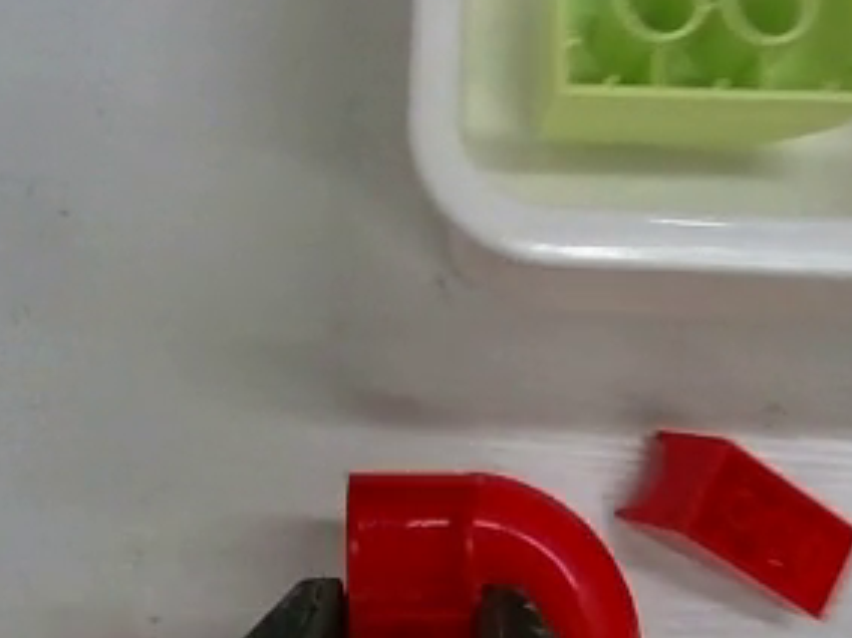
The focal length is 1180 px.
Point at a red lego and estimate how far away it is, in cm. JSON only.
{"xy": [705, 495], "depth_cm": 17.1}
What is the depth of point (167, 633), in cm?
18.0
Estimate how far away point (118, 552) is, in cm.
18.0
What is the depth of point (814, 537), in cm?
18.1
